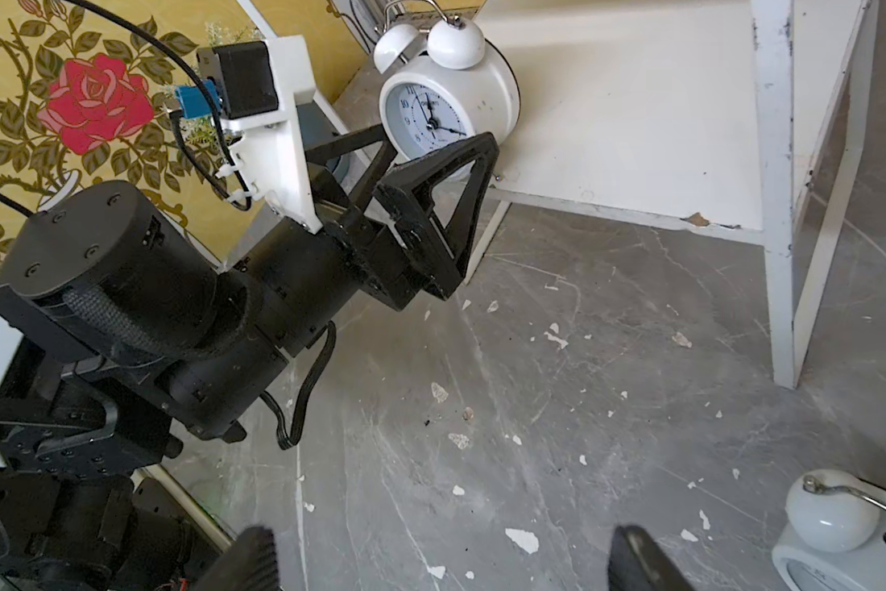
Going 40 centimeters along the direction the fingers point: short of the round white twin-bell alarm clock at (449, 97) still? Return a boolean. False
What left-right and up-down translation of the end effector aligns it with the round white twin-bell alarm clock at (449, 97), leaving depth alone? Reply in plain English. About 0.8 centimeters right and 1.8 centimeters up.
